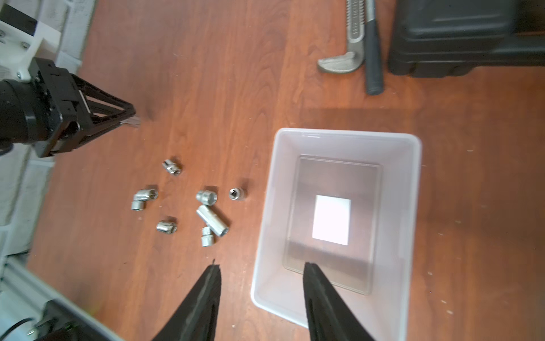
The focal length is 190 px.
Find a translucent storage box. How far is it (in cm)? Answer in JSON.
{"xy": [339, 212], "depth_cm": 21.1}
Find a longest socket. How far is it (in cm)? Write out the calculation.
Location: (220, 229)
Edges: (198, 207), (225, 234)
Apparent span = √((225 - 198)² + (234 - 207)²) = 38 px
Physical span ≈ 5.2 cm
Depth = focal length × physical span / apparent span = 190 × 5.2 / 38 = 26.0 cm
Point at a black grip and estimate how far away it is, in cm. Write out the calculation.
Location: (373, 62)
Edges: (369, 21), (375, 95)
Apparent span = √((375 - 369)² + (95 - 21)²) = 74 px
Physical span ≈ 8.5 cm
Depth = focal length × physical span / apparent span = 190 × 8.5 / 74 = 21.8 cm
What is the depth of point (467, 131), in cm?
18.6
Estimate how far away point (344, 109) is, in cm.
23.1
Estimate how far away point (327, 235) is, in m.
0.212
